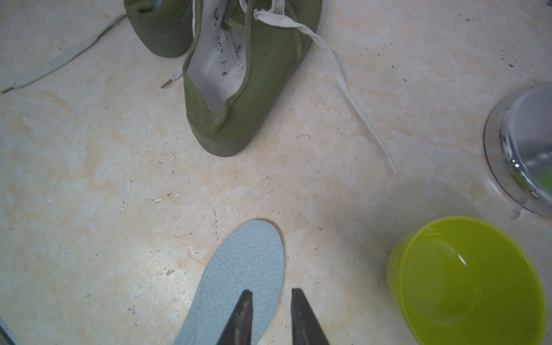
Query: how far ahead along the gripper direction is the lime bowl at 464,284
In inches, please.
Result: about 2.6 inches
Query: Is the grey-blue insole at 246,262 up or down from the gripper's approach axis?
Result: down
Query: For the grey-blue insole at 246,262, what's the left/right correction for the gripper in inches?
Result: 1.2 inches to the left
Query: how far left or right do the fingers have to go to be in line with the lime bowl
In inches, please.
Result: 7.4 inches to the right
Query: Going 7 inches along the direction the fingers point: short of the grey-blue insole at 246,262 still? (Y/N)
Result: N
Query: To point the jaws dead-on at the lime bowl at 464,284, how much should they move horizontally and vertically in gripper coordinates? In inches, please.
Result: 7.4 inches to the right, then 3.2 inches down
